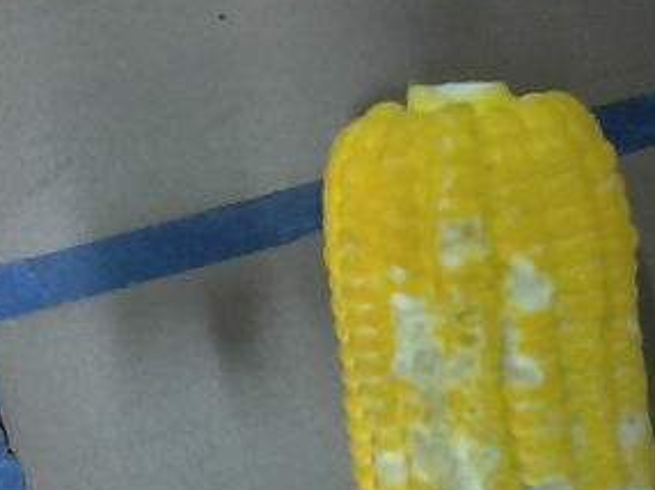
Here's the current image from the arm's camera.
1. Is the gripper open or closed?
Can't tell, it's not clearly visible
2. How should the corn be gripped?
Gently but firmly, around its sides
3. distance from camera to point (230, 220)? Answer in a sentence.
That's 20.1 centimetres.
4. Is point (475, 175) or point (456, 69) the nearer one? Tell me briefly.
point (475, 175)
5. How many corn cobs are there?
There is one corn cob.
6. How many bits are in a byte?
Eight bits
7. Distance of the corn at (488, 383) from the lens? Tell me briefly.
Roughly 15.7 centimetres from the viewpoint.
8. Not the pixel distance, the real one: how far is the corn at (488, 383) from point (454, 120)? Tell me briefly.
Best guess: 4.0 centimetres.
